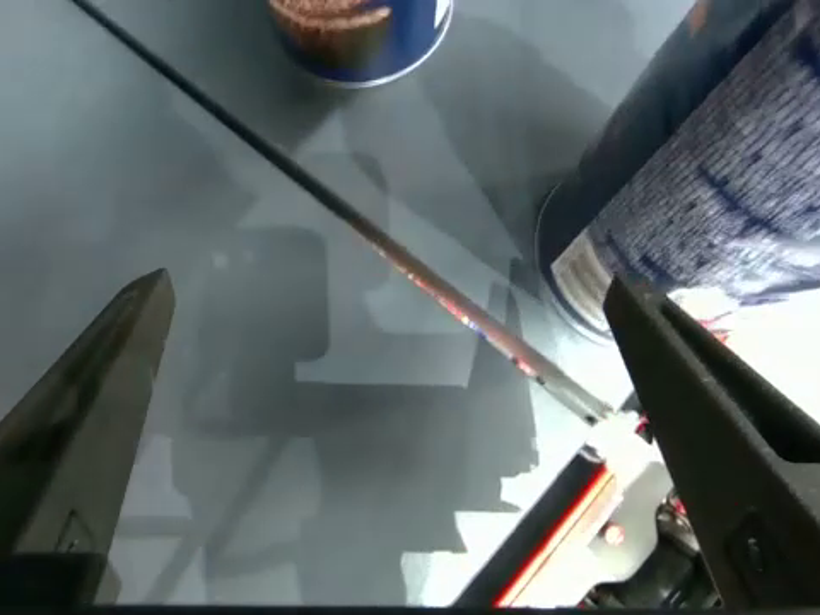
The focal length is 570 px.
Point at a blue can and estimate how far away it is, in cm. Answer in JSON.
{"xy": [357, 41], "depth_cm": 17.6}
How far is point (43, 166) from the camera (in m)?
0.211
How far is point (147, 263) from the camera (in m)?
0.199
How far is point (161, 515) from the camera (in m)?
0.181
